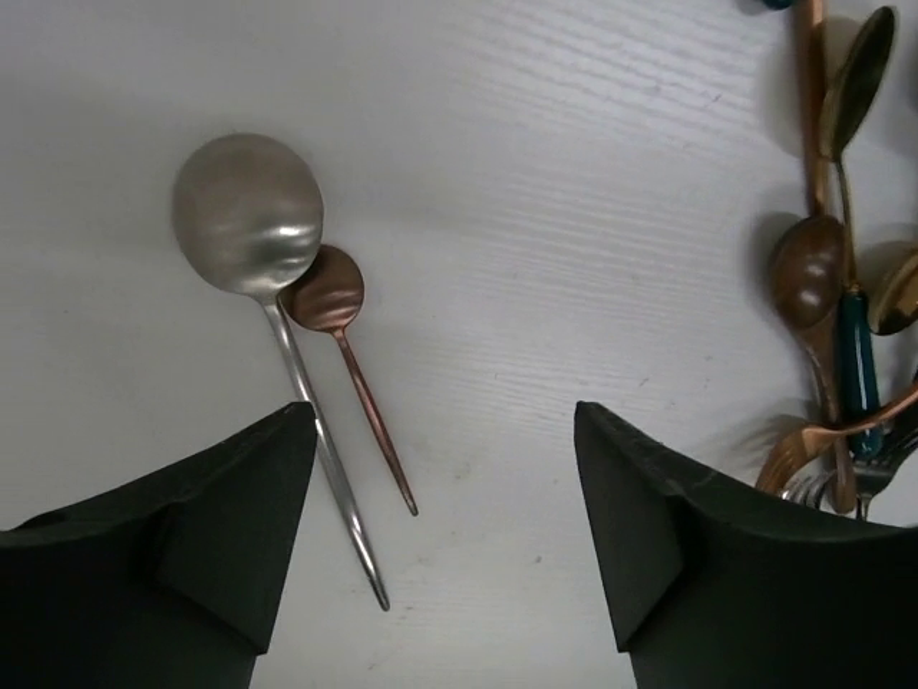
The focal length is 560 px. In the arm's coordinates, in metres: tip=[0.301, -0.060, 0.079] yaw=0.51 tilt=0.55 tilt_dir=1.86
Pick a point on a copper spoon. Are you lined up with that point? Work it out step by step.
Copper spoon: pixel (323, 300)
Going straight down, the gripper lands at: (424, 330)
Error right in the image ≈ -0.036 m
Error up in the image ≈ 0.016 m
Image right, in the arm's axes = (cos(yaw), sin(yaw)) = (cos(0.51), sin(0.51)) = (0.873, 0.488)
Image up, in the arm's axes = (-sin(yaw), cos(yaw)) = (-0.488, 0.873)
Move = error right · image right + error up · image up = -0.036 · (0.873, 0.488) + 0.016 · (-0.488, 0.873) = (-0.039, -0.004) m
New position = tip + move = (0.301, -0.060) + (-0.039, -0.004) = (0.262, -0.064) m
Distance to move = √((-0.039)² + (-0.004)²) = 0.039 m
Lined up (within 0.02 m)? 0.039 ≥ 0.02, so no
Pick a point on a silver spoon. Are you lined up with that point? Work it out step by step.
Silver spoon: pixel (247, 197)
Going straight down, the gripper lands at: (424, 330)
Error right in the image ≈ -0.054 m
Error up in the image ≈ 0.052 m
Image right, in the arm's axes = (cos(yaw), sin(yaw)) = (cos(0.51), sin(0.51)) = (0.873, 0.488)
Image up, in the arm's axes = (-sin(yaw), cos(yaw)) = (-0.488, 0.873)
Move = error right · image right + error up · image up = -0.054 · (0.873, 0.488) + 0.052 · (-0.488, 0.873) = (-0.073, 0.019) m
New position = tip + move = (0.301, -0.060) + (-0.073, 0.019) = (0.228, -0.041) m
Distance to move = √((-0.073)² + 0.019²) = 0.075 m
Lined up (within 0.02 m)? 0.075 ≥ 0.02, so no
